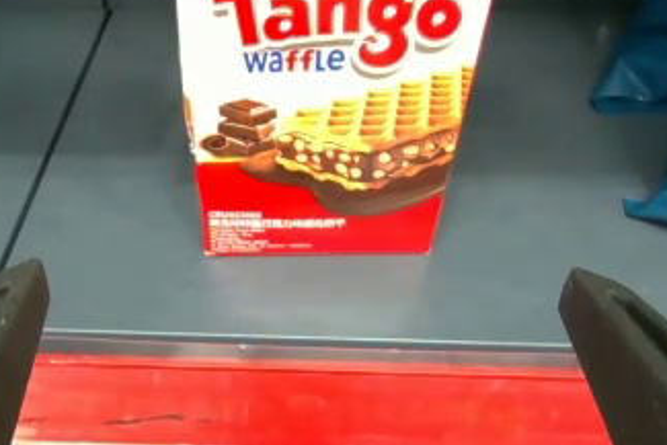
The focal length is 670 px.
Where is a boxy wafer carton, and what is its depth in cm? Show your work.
Position in the image: (325, 89)
Edges: (183, 96), (468, 96)
Apparent span = 468 - 183 = 285 px
Real span ≈ 9.8 cm
Depth = focal length · real span / apparent span = 670 · 9.8 / 285 = 23.0 cm
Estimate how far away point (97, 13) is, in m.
0.430
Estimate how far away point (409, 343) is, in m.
0.250
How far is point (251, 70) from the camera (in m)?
0.226
